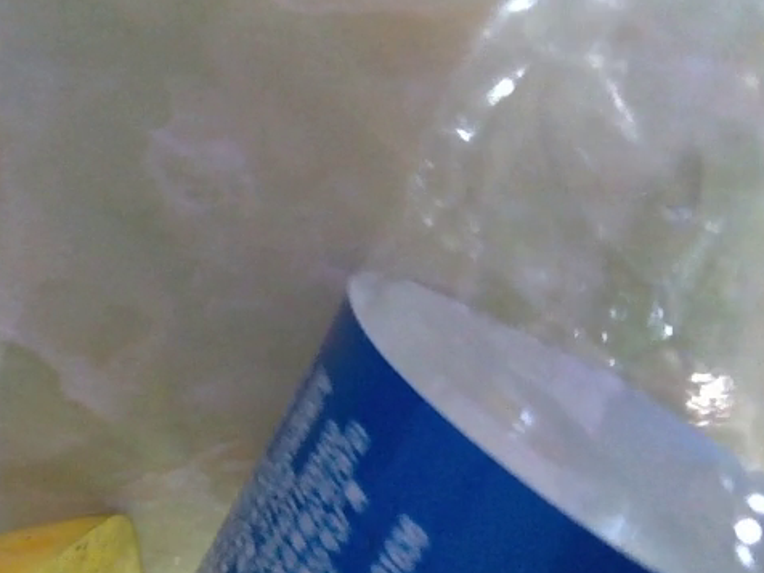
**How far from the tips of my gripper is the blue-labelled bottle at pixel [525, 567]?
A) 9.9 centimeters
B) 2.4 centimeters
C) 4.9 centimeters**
C

